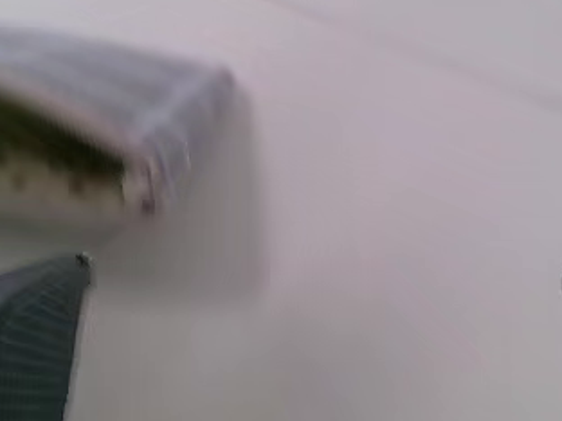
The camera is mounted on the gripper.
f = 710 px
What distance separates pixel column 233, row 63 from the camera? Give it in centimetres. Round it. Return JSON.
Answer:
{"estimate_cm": 29}
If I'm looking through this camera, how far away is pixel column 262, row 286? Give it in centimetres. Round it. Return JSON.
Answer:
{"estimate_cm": 19}
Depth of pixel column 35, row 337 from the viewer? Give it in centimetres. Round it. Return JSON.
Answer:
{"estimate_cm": 8}
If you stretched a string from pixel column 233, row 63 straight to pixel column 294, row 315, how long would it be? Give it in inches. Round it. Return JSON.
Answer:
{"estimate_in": 6}
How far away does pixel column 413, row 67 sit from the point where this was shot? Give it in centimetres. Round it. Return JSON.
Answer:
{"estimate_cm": 31}
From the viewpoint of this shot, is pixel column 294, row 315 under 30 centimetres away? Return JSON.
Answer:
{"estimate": true}
